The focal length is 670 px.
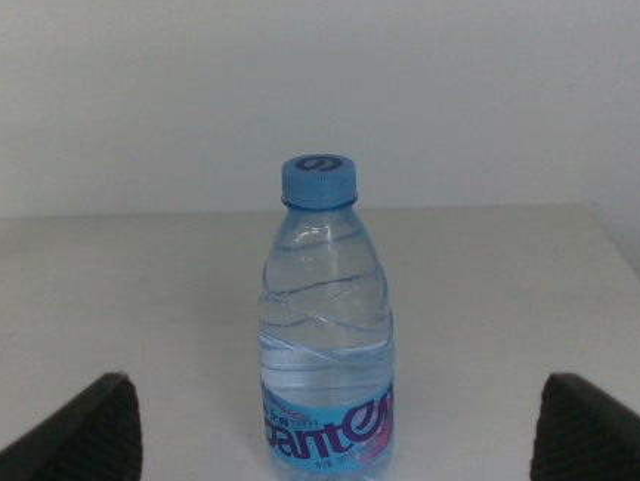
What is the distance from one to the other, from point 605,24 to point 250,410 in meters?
0.429

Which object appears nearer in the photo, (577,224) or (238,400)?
(238,400)

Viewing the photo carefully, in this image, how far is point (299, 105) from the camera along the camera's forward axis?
1.968 ft

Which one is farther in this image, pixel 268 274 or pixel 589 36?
pixel 589 36

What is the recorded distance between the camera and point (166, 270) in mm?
545

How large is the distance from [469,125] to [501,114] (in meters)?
0.029

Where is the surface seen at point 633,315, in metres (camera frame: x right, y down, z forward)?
(0.211, 0.051, 0.459)

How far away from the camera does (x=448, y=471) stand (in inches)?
13.24

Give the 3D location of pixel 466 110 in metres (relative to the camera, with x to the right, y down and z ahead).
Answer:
(0.130, -0.116, 0.598)

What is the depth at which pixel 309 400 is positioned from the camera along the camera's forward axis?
28.8 cm

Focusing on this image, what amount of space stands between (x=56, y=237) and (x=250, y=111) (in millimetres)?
212

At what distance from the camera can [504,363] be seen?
0.416 m

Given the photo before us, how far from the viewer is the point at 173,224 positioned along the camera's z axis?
2.070 feet

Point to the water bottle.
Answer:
(327, 348)

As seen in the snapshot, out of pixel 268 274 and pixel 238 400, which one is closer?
pixel 268 274

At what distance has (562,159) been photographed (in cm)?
61.5

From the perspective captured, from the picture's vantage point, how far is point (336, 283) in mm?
271

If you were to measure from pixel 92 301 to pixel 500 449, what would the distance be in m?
0.314
